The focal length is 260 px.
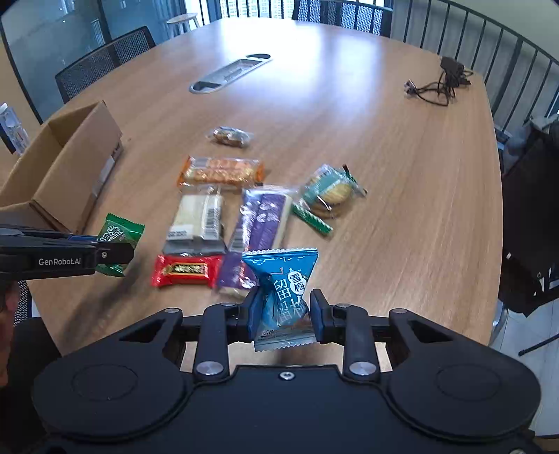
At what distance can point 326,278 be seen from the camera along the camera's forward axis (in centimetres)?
24.7

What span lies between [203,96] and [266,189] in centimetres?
32.3

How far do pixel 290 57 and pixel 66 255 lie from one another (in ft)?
2.140

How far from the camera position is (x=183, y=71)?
0.552 m

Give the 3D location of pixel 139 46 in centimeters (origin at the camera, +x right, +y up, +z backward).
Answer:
(-62.7, 78.7, -76.6)

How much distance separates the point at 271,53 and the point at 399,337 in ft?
2.369

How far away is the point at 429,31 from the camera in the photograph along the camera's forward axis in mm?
1082

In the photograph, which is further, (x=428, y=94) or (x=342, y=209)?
(x=428, y=94)

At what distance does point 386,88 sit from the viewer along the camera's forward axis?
0.462m

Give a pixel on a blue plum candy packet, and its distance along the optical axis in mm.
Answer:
[283,279], 135 mm

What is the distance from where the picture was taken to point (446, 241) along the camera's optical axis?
0.869 ft

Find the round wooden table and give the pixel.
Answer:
(402, 210)

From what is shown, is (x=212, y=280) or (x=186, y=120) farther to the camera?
(x=186, y=120)

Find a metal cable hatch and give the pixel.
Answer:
(229, 73)

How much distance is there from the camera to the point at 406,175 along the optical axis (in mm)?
321

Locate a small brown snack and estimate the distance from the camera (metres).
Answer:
[231,136], 0.344 metres

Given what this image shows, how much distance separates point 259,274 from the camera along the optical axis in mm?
140

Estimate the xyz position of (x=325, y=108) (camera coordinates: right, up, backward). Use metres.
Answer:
(0.067, 0.211, -0.410)

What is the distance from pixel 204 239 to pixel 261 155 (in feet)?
0.501

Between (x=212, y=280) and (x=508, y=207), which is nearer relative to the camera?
(x=212, y=280)

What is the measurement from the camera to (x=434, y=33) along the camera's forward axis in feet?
3.495
